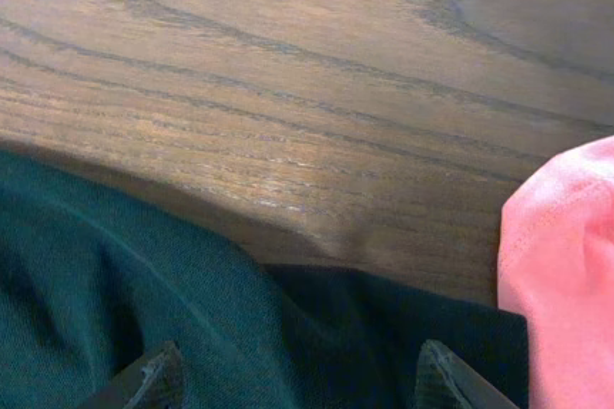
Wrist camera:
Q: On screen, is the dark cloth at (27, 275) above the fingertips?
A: yes
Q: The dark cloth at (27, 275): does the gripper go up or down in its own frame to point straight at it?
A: down
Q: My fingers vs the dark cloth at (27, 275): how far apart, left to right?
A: left: 10.0 cm
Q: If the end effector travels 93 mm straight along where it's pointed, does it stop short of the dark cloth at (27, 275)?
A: no
